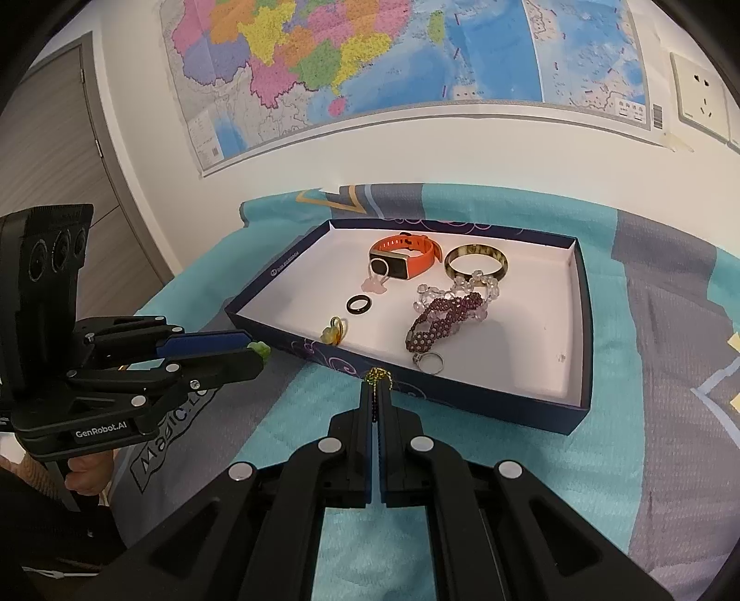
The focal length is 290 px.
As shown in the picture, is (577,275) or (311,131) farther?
(311,131)

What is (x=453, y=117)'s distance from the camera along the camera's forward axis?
0.880ft

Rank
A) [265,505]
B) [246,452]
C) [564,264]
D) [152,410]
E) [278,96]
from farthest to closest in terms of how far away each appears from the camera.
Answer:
1. [278,96]
2. [564,264]
3. [246,452]
4. [152,410]
5. [265,505]

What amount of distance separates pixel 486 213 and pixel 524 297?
15.0 centimetres

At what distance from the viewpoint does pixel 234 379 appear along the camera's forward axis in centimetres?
13.6

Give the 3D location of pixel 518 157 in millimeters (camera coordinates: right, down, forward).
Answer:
(173, -192, 261)

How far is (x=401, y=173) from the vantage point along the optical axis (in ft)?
1.184

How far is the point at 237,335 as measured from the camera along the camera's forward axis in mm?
158

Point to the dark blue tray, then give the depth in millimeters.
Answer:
(485, 402), 141 millimeters

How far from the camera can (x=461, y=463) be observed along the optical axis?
0.069 metres

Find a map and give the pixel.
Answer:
(370, 56)

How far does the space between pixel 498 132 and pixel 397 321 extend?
255mm

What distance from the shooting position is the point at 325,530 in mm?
123

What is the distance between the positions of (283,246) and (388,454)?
0.397m

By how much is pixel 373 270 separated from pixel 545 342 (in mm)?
176

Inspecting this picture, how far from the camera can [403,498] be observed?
0.066m

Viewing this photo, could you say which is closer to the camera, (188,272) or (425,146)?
(425,146)

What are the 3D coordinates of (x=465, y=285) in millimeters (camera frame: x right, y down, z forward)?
(77, -29, 223)

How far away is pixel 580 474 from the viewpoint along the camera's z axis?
10.7 cm
